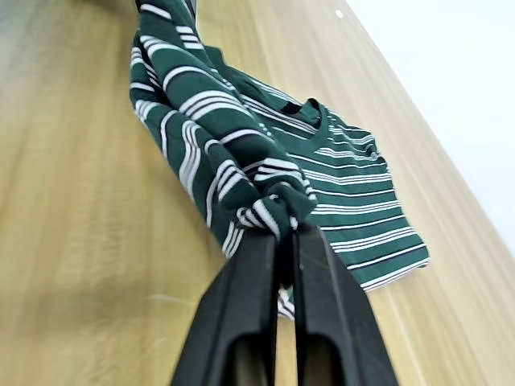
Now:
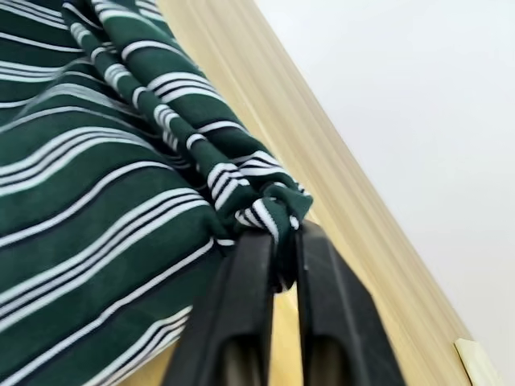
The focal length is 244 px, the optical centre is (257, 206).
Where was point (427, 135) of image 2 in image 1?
out of view
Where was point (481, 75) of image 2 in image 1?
out of view
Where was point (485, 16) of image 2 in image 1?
out of view
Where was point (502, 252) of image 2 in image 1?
out of view
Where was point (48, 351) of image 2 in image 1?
[355, 266]
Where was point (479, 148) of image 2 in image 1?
out of view
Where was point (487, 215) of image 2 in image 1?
out of view
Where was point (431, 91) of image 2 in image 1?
out of view
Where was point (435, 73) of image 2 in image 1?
out of view
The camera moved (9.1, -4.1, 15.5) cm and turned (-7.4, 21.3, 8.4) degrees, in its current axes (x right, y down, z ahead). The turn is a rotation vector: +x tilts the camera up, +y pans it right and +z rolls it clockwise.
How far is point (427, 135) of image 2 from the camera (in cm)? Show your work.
Same point in image 1: out of view, so can't triangulate
Depth ≈ 47.6 cm
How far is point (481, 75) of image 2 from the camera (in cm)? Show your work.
Same point in image 1: out of view, so can't triangulate
Depth ≈ 41.9 cm
